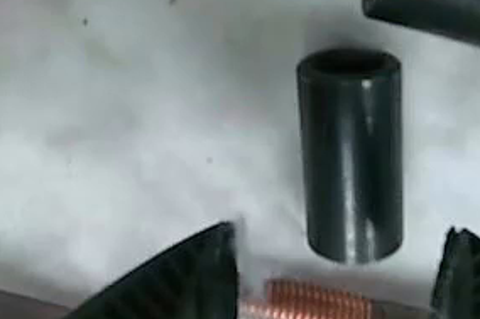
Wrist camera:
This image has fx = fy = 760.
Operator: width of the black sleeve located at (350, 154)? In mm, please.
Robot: ~17 mm
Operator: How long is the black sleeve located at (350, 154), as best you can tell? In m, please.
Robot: ~0.038 m
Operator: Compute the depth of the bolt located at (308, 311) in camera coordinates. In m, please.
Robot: ~0.147 m
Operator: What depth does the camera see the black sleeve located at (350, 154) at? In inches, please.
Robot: ~5.0 in
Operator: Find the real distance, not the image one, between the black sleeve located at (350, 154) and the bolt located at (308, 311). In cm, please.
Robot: ~3.7 cm
